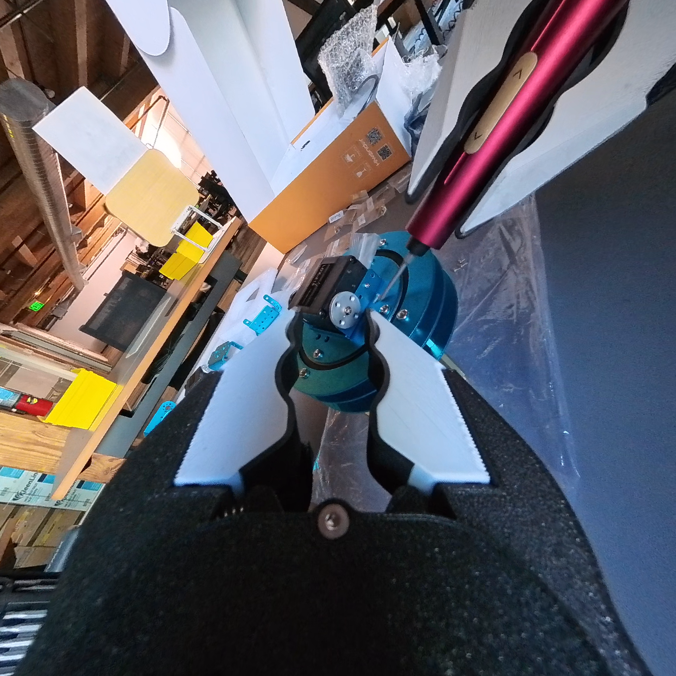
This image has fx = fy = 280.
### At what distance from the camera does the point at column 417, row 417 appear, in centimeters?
7.7 cm

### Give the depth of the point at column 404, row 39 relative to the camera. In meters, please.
3.426 m

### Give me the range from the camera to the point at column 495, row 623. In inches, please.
1.6 in

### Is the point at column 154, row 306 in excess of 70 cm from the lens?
yes

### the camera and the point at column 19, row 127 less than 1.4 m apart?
no

